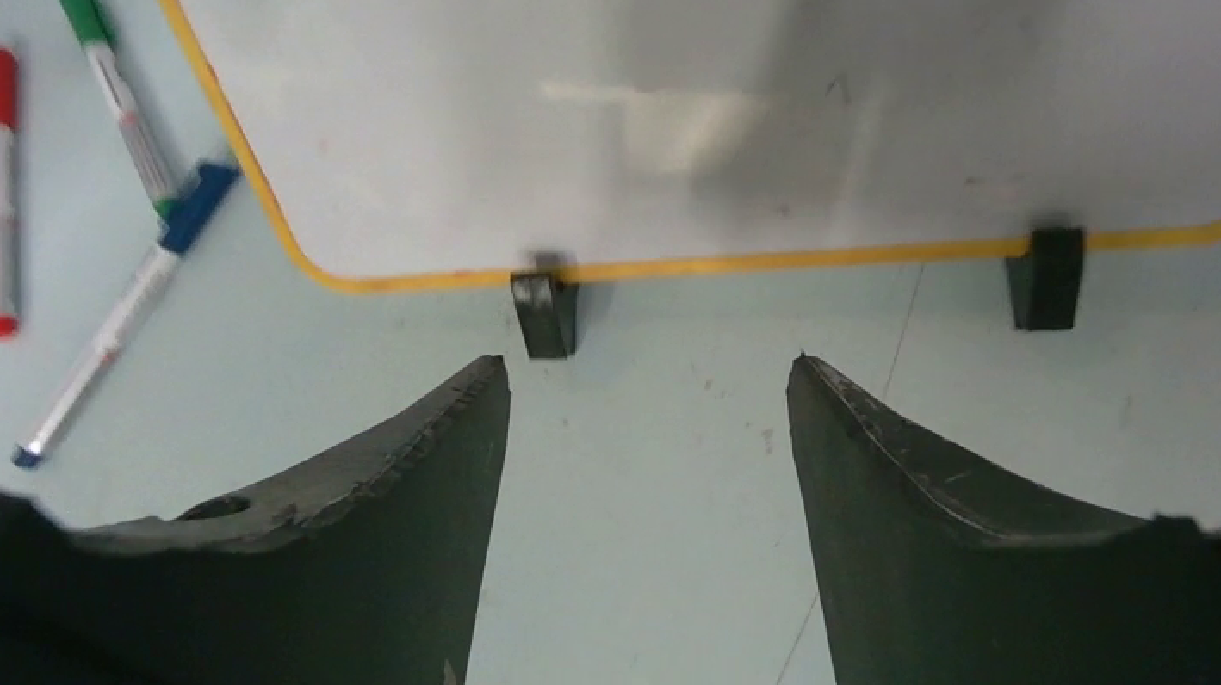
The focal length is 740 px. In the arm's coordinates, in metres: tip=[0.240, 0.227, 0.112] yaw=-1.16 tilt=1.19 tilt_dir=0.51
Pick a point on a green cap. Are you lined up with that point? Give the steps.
Green cap: at (80, 6)
Going straight down, the gripper lands at: (722, 424)
Offset right in the image: about -0.288 m
Offset up in the image: about 0.194 m
Image right, in the arm's axes = (cos(yaw), sin(yaw)) = (cos(-1.16), sin(-1.16)) = (0.399, -0.917)
Image up, in the arm's axes = (-sin(yaw), cos(yaw)) = (0.917, 0.399)
Move = offset right * image right + offset up * image up = -0.288 * (0.399, -0.917) + 0.194 * (0.917, 0.399) = (0.063, 0.342) m
New position = tip + move = (0.240, 0.227) + (0.063, 0.342) = (0.303, 0.569) m
Distance to move = sqrt(0.063^2 + 0.342^2) = 0.348 m
Lined up (within 0.02 m)? 0.348 >= 0.02, so no
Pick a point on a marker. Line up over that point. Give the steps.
Marker: at (217, 174)
Going straight down, the gripper lands at: (722, 424)
Offset right in the image: about -0.200 m
Offset up in the image: about 0.104 m
Image right, in the arm's axes = (cos(yaw), sin(yaw)) = (cos(-1.16), sin(-1.16)) = (0.399, -0.917)
Image up, in the arm's axes = (-sin(yaw), cos(yaw)) = (0.917, 0.399)
Move = offset right * image right + offset up * image up = -0.200 * (0.399, -0.917) + 0.104 * (0.917, 0.399) = (0.016, 0.225) m
New position = tip + move = (0.240, 0.227) + (0.016, 0.225) = (0.256, 0.452) m
Distance to move = sqrt(0.016^2 + 0.225^2) = 0.226 m
Lined up to begin with (within 0.02 m)? 0.226 >= 0.02, so no
